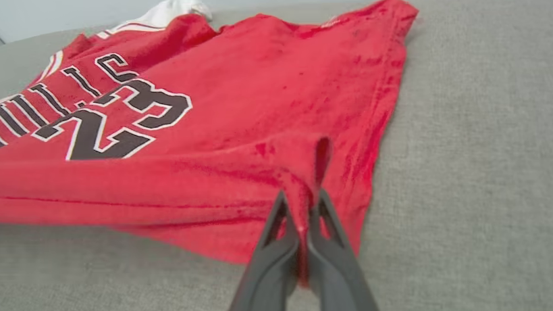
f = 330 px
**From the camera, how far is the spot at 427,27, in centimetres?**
30

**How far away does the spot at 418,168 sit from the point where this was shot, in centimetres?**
20

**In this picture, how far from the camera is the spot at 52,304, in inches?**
8

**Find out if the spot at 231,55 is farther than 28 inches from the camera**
No

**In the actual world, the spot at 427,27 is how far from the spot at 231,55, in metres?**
0.18

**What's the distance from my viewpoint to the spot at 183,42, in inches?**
15

